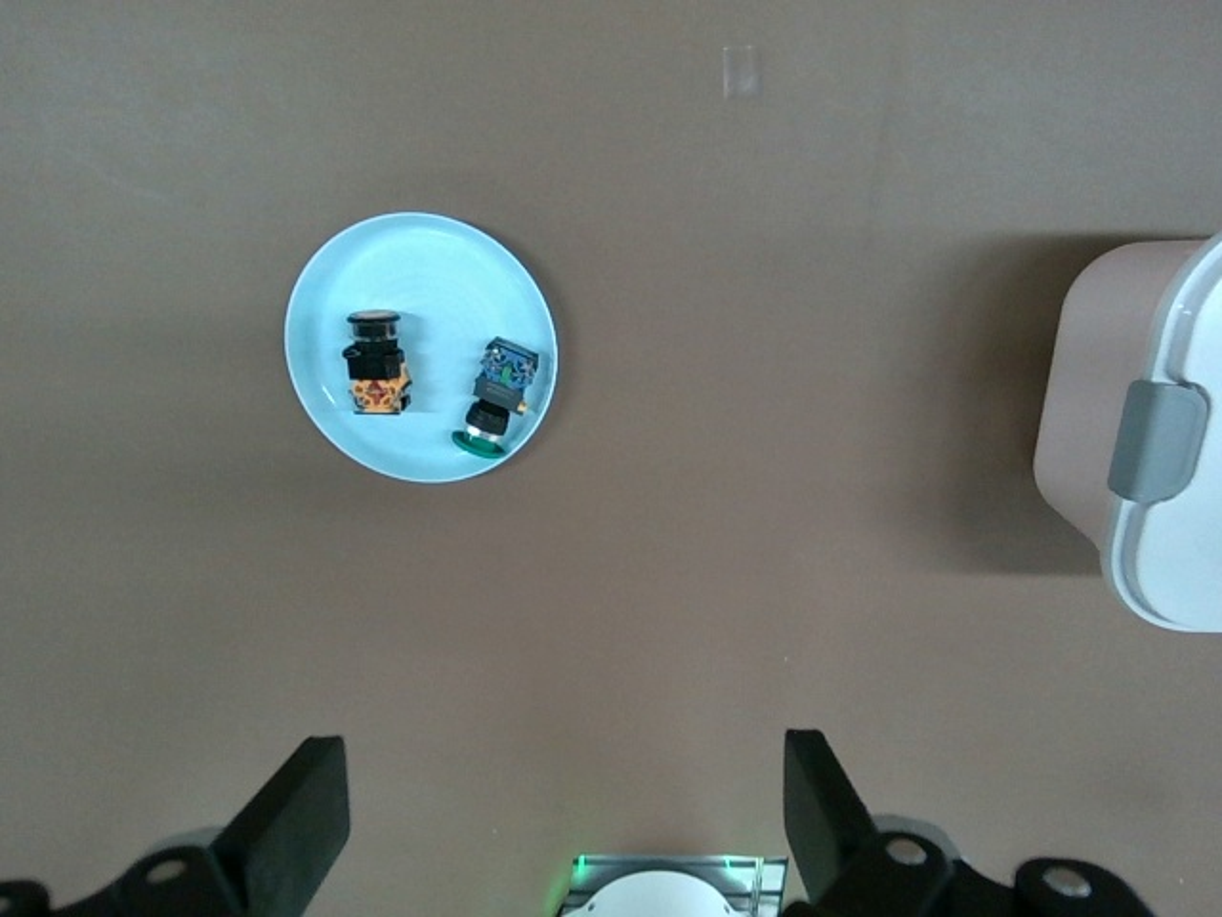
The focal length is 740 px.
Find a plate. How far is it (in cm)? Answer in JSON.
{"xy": [461, 291], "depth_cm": 50.5}
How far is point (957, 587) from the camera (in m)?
0.58
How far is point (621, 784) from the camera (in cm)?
63.9
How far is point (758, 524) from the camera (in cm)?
56.2
